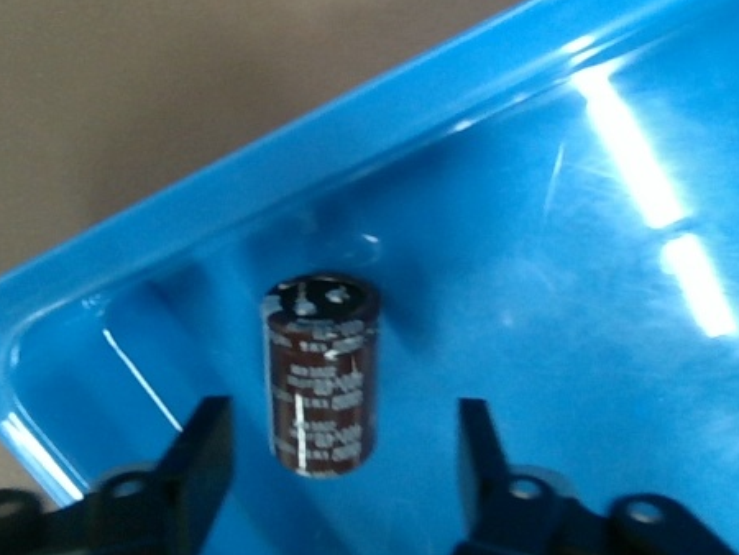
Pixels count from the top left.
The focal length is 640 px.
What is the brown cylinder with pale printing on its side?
It is an electrolytic capacitor.

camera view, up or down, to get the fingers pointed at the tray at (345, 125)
up

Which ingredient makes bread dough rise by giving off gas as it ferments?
Yeast

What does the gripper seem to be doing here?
Picking up a part from a bin

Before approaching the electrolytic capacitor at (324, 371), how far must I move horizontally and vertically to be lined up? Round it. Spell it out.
zero centimetres left; three centimetres up

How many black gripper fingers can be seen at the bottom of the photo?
Two fingers

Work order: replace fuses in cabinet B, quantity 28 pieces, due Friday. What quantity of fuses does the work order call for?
The work order calls for 28 pieces.

